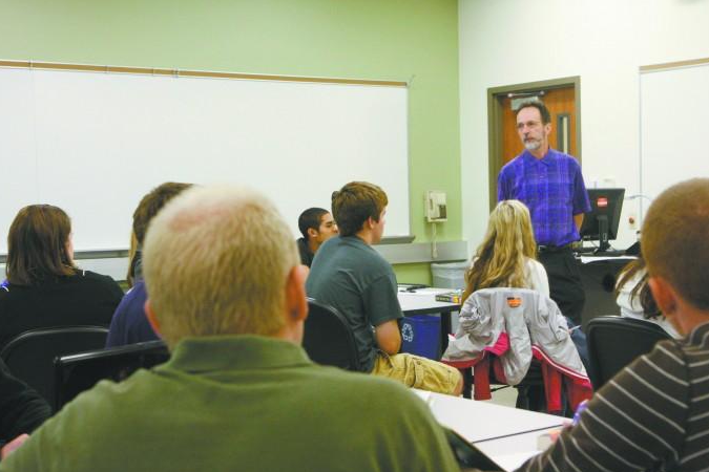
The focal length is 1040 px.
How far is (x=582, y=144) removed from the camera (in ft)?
24.8

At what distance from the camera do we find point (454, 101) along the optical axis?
8500 millimetres

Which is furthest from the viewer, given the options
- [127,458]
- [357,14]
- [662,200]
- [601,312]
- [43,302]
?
[357,14]

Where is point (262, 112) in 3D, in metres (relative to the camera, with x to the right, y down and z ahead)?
(-0.66, -0.89, 7.49)

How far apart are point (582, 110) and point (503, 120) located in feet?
2.87

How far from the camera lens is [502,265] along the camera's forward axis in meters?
4.38

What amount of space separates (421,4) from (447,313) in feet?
12.3

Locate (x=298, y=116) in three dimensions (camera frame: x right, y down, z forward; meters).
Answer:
(-0.41, -0.87, 7.65)

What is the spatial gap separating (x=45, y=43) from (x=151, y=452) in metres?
6.04

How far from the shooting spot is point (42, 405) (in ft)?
7.43

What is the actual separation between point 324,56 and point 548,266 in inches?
107

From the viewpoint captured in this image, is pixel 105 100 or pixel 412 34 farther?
pixel 412 34

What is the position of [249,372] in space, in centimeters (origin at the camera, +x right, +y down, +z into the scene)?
(-11, 14, 107)

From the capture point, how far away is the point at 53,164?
668 centimetres

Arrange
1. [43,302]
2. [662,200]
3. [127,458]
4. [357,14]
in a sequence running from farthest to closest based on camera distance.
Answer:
1. [357,14]
2. [43,302]
3. [662,200]
4. [127,458]

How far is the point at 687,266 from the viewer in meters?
1.38

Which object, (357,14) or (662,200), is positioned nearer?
(662,200)

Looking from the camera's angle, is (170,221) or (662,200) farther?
(662,200)

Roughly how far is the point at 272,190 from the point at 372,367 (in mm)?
3862

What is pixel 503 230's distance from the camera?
14.4 ft

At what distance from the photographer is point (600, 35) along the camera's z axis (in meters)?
7.37

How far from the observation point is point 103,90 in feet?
22.5

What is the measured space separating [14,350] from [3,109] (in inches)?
158
